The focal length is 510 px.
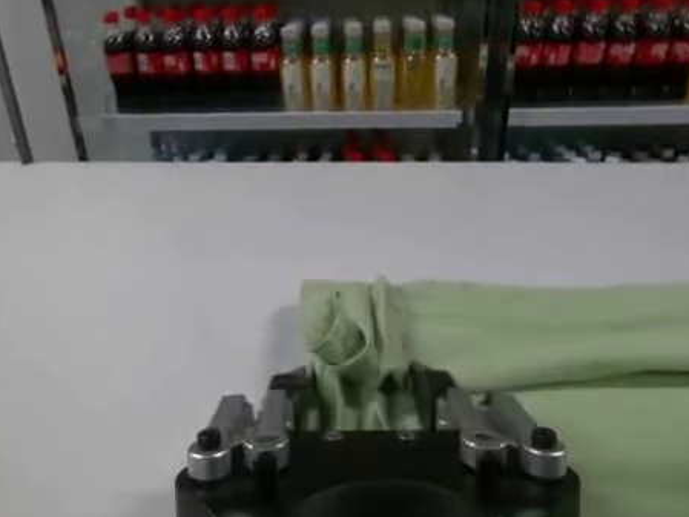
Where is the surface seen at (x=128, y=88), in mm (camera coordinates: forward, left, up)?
(1239, 539, 423)

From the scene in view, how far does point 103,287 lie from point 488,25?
0.992 m

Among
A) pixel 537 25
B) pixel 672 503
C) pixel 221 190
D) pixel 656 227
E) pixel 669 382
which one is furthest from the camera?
pixel 537 25

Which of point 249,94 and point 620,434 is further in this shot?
point 249,94

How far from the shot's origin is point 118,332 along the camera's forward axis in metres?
0.281

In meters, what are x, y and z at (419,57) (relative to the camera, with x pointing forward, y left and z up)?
(1.193, -0.175, 0.470)

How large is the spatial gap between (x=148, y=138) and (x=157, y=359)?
1.333 meters

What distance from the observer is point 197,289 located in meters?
0.325

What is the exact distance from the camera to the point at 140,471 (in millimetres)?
198

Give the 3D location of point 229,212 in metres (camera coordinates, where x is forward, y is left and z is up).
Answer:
(0.440, 0.101, 0.040)

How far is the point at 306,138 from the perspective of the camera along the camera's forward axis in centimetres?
148.1

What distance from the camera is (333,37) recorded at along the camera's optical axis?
1212mm

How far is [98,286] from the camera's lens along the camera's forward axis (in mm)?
326

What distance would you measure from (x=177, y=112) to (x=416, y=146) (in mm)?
657

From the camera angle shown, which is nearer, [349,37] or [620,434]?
[620,434]

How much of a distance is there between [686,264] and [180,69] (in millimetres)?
1160

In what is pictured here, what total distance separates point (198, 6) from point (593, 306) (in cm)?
124.2

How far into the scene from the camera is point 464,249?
37.3cm

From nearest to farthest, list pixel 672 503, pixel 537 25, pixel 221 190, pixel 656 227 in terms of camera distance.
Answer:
pixel 672 503
pixel 656 227
pixel 221 190
pixel 537 25

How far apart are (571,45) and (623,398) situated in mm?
1138

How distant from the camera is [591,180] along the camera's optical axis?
19.99 inches

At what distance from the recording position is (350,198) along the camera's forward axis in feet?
1.537

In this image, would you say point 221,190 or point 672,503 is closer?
point 672,503
